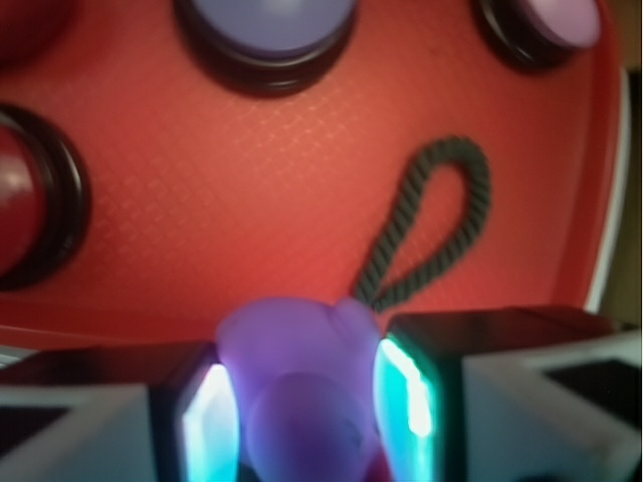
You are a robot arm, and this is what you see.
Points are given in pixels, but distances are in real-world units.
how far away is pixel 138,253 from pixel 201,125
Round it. About 7 cm.
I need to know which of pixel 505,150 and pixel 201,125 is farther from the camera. Farther: pixel 505,150
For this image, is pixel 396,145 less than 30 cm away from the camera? Yes
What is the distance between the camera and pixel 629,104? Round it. It's 21 cm away.
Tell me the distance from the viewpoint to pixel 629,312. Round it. I'd say 23 cm.
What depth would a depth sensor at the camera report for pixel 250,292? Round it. Somewhere near 18 cm.
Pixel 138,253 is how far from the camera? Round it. Around 16 cm.
